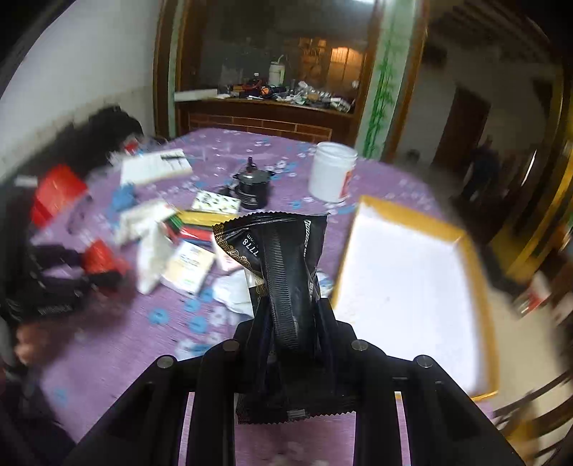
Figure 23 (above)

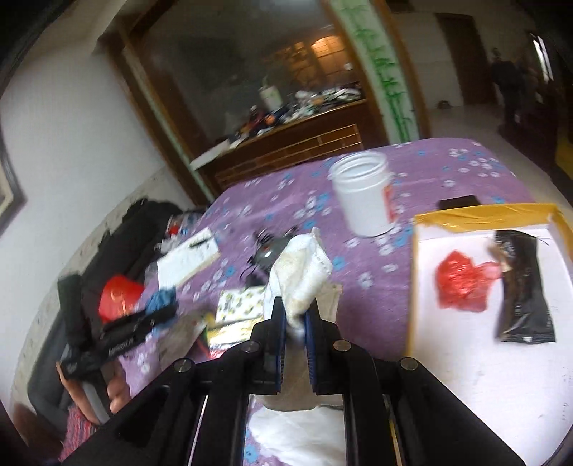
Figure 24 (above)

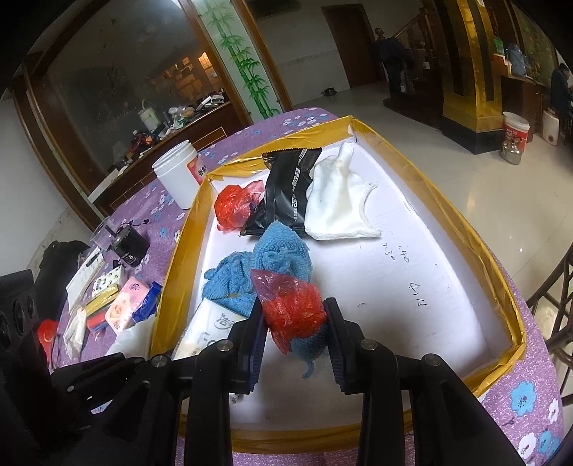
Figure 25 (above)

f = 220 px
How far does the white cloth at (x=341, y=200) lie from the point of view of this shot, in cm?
17.5 centimetres
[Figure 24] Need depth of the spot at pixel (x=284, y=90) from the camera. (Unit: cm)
104.5 centimetres
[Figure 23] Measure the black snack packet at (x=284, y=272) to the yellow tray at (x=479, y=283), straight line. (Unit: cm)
32.9 centimetres
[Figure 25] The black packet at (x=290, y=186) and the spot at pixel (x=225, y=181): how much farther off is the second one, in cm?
10.5 centimetres
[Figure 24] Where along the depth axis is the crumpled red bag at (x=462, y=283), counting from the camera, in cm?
15.9 centimetres
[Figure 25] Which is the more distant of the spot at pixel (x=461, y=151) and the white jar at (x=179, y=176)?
the spot at pixel (x=461, y=151)
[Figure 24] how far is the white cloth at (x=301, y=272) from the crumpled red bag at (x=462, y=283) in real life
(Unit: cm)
16.3 centimetres
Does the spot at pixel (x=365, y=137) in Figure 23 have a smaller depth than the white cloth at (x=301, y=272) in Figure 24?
no
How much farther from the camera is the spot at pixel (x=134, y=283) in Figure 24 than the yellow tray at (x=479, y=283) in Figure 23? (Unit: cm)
57.1 centimetres
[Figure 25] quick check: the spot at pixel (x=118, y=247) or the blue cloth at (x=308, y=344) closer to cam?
the blue cloth at (x=308, y=344)
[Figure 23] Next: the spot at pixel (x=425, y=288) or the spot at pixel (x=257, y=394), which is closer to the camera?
the spot at pixel (x=257, y=394)
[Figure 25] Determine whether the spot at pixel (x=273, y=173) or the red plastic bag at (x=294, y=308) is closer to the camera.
the red plastic bag at (x=294, y=308)
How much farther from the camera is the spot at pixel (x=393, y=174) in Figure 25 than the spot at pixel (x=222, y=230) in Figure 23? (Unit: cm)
6.9 centimetres
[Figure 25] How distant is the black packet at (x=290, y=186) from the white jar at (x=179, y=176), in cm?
22.7 centimetres
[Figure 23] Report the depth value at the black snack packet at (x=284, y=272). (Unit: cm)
10.8 centimetres
